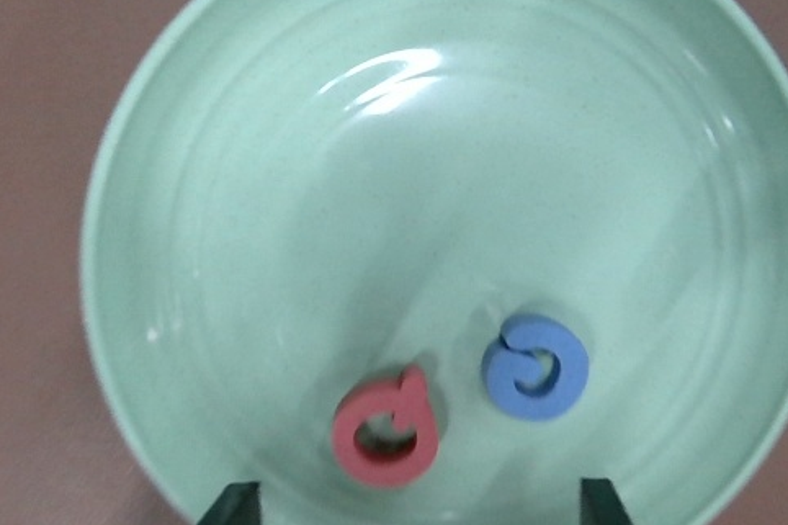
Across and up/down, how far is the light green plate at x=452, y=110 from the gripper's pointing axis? 0.3 inches to the right, 4.0 inches up.
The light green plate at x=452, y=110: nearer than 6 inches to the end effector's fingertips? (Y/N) Y.
